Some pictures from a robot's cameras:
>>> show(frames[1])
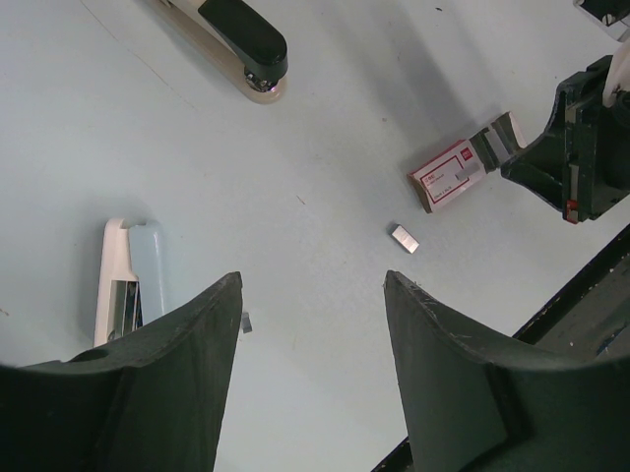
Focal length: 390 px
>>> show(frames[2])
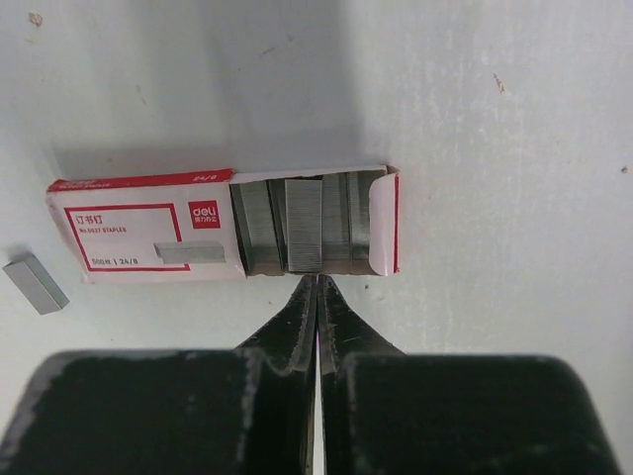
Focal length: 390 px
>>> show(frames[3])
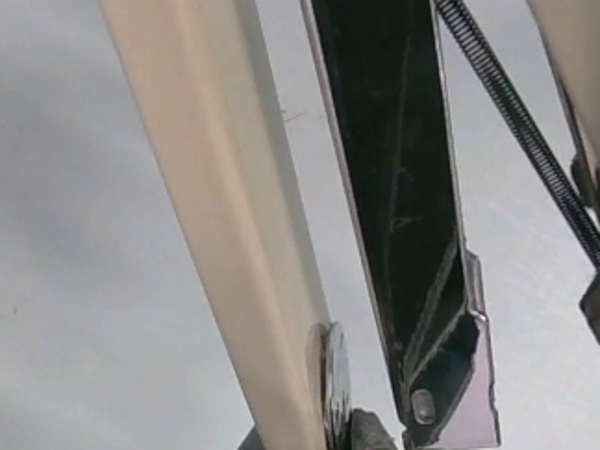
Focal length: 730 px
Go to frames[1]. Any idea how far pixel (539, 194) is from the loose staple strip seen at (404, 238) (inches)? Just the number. 5
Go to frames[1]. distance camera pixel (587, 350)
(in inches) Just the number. 16
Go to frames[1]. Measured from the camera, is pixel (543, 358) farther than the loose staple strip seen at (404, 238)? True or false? False
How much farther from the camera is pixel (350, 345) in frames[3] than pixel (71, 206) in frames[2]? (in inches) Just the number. 3
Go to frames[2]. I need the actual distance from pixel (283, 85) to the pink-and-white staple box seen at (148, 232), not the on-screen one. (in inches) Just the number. 3
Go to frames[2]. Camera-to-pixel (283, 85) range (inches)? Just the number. 5
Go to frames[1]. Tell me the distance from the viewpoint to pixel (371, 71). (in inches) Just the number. 13
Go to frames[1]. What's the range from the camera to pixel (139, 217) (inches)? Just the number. 12
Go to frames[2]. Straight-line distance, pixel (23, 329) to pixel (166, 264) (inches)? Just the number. 4
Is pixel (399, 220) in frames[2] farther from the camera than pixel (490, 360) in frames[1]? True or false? True
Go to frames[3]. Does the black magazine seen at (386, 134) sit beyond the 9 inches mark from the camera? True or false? False
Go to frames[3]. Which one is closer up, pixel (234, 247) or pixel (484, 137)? pixel (234, 247)
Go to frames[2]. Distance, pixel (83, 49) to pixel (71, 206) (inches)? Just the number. 2
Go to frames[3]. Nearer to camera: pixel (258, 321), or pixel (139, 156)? pixel (258, 321)
